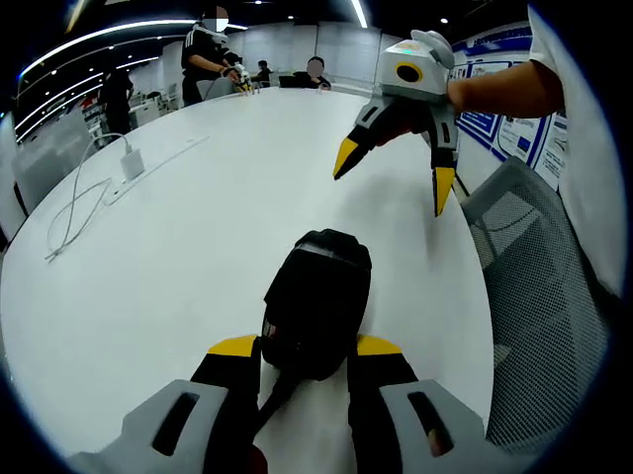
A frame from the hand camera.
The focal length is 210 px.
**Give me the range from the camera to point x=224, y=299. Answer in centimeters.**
Point x=224, y=299 lies at roughly 16.3 centimeters from the camera.

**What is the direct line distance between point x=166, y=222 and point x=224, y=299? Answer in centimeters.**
A string stretched from point x=166, y=222 to point x=224, y=299 would measure 14.3 centimeters.

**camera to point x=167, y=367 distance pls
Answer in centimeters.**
Looking through the camera, point x=167, y=367 is about 11.2 centimeters away.

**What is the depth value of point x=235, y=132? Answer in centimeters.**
The camera is separated from point x=235, y=132 by 45.9 centimeters.

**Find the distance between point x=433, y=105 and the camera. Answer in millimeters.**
From the viewpoint of this photo, point x=433, y=105 is 163 millimeters away.

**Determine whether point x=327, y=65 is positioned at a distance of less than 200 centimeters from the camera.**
No.

